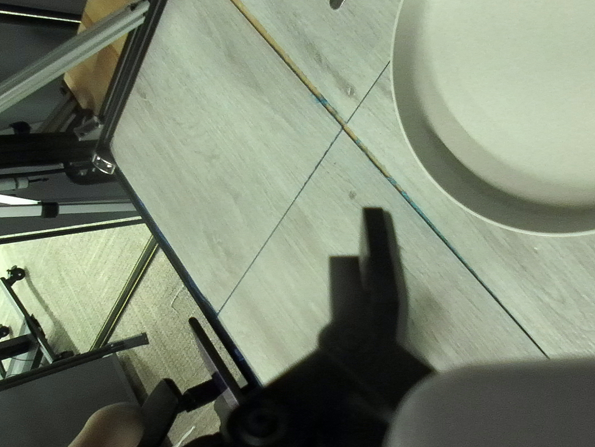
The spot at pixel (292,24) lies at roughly 56.7 cm from the camera.
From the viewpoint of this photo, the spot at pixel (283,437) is 9.7 cm away.
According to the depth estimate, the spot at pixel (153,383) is 253.6 cm from the camera.
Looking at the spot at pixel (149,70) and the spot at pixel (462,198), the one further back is the spot at pixel (149,70).
